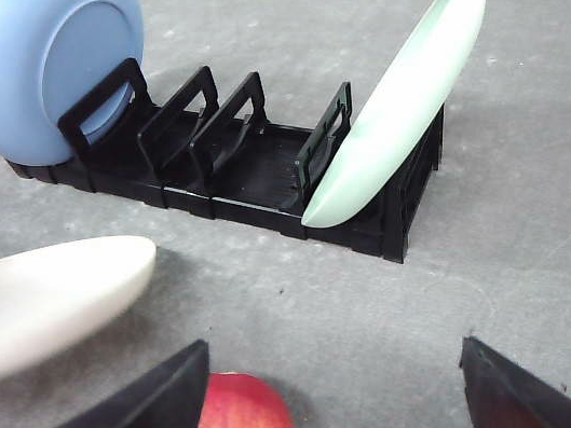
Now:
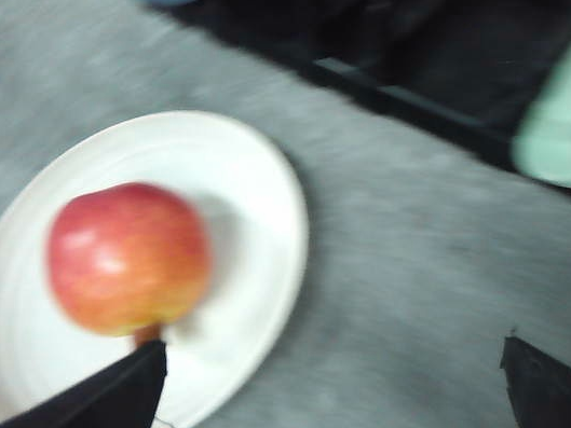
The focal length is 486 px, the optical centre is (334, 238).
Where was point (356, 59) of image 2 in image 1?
[188, 184]
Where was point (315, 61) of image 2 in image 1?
[160, 190]
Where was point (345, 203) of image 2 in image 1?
[193, 280]
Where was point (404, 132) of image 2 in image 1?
[231, 227]
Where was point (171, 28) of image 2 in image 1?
[40, 186]
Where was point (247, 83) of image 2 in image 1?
[109, 214]
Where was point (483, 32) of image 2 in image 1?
[276, 160]
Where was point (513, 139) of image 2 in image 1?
[297, 215]
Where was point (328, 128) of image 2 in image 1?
[175, 234]
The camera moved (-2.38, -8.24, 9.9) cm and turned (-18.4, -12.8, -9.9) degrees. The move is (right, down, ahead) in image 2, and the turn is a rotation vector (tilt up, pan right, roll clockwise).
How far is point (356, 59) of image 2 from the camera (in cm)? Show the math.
In image 1: (188, 184)
Lens distortion: small
Corrected for the turn = (188, 184) rotated by (18.4, 12.8, 9.9) degrees = (319, 3)
Shift in y = 3 - 59 = -56 px
Pixels from centre = 3 - 238 = -235 px
Depth = (focal length * move down - pixels from centre * move ahead) / shift = (486 * (-8.24) - (-235) * 9.9) / (-56) = (-4004.64 - (-2326.5)) / (-56) = -1678.14 / (-56) = 30.0 cm
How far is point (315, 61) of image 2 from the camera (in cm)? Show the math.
In image 1: (160, 190)
Lens distortion: small
Corrected for the turn = (160, 190) rotated by (18.4, 12.8, 9.9) degrees = (290, 6)
Shift in y = 6 - 61 = -55 px
Pixels from centre = 6 - 238 = -232 px
Depth = (focal length * move down - pixels from centre * move ahead) / shift = (486 * (-8.24) - (-232) * 9.9) / (-55) = (-4004.64 - (-2296.8)) / (-55) = -1707.84 / (-55) = 31.1 cm
